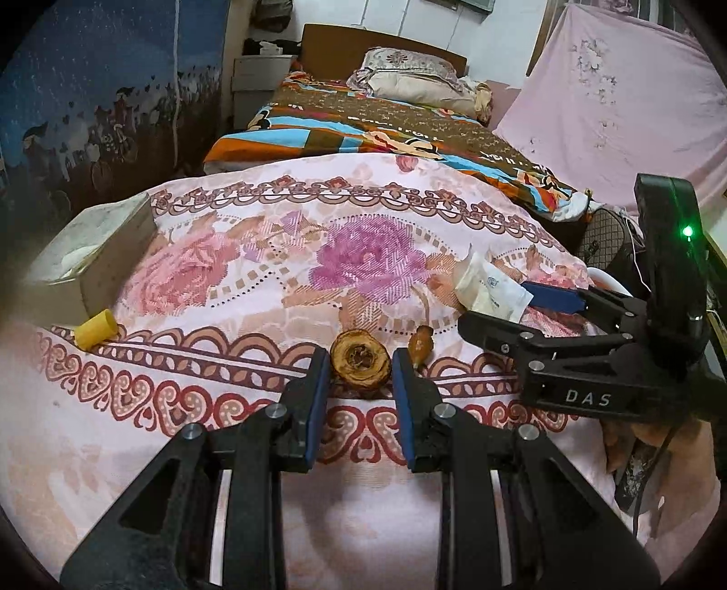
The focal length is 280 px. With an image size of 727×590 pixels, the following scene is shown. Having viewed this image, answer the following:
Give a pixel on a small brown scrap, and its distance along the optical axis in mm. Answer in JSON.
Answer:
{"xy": [420, 347], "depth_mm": 135}

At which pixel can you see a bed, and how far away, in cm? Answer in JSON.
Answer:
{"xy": [386, 118], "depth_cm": 103.6}

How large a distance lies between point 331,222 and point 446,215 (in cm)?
9.8

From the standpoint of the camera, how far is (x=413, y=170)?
0.256 metres

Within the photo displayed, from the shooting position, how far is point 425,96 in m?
1.535

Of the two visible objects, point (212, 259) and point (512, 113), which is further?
point (512, 113)

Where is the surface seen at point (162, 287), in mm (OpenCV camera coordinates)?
(-122, -1, 143)

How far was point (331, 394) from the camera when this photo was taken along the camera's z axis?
0.113 metres

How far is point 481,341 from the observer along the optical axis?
139 millimetres

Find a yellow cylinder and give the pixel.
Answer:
[95,328]

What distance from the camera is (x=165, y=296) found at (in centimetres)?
13.9

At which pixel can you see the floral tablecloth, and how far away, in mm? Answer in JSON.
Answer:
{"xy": [226, 282], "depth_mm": 150}

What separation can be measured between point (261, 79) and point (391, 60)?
932mm

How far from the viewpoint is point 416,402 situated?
84 mm

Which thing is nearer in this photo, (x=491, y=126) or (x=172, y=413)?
(x=172, y=413)

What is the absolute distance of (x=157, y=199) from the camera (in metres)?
0.218

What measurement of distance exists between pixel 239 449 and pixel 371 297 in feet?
0.346

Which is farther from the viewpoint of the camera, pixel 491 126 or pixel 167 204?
pixel 491 126

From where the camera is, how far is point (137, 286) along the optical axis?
0.142 m

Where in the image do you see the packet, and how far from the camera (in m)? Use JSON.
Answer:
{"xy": [486, 288], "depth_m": 0.169}

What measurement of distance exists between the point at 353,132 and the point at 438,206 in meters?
0.624

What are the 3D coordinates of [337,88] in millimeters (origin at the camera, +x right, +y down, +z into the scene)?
(-143, -1377, 1549)

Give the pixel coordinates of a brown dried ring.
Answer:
(361, 366)
